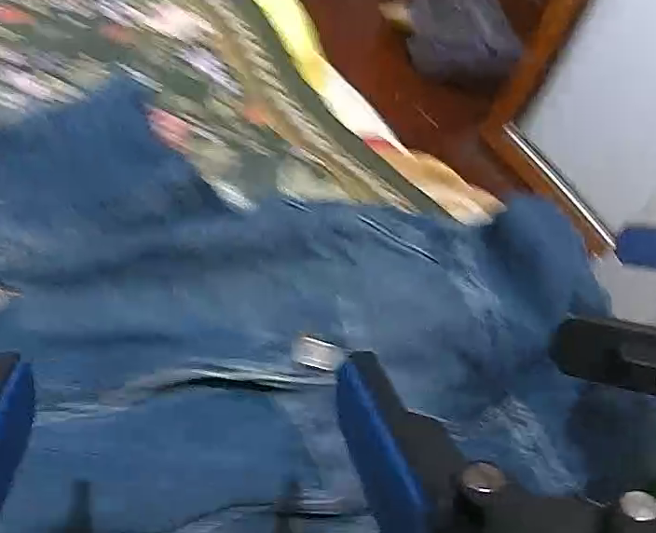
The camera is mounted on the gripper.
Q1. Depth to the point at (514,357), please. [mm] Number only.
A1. 290

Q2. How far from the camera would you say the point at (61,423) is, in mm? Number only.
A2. 227

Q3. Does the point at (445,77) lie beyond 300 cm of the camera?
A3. no

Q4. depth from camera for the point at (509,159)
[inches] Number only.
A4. 55.2

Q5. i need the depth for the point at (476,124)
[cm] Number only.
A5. 155.1

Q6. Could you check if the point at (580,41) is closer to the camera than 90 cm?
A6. no

